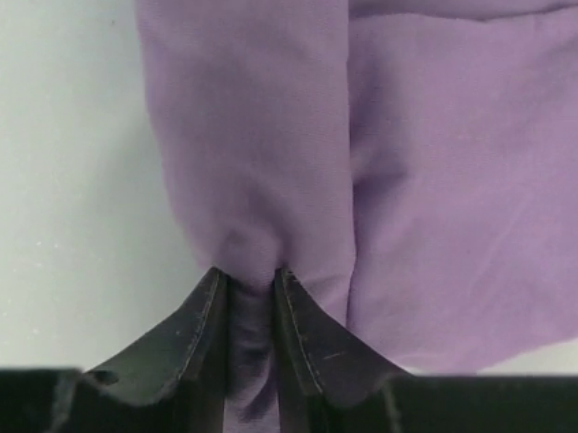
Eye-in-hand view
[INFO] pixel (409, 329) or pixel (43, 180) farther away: pixel (409, 329)
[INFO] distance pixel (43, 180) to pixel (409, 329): 4.9 inches
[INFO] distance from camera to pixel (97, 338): 6.4 inches
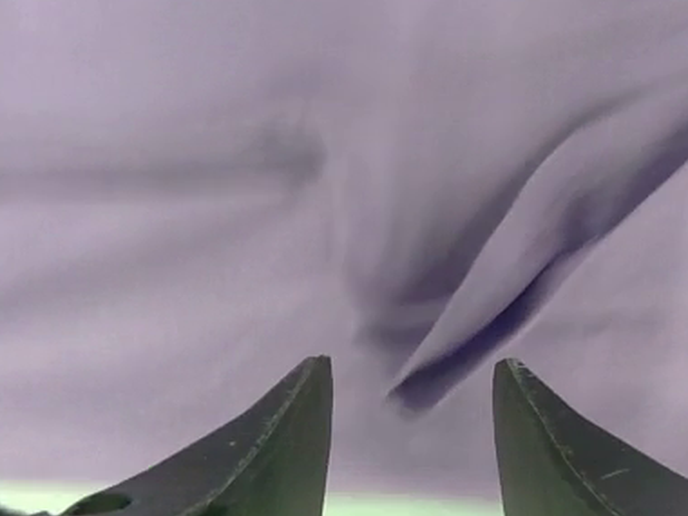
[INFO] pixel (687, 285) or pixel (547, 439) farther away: pixel (687, 285)
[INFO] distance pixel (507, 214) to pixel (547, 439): 5.8 inches
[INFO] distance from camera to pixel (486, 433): 9.3 inches
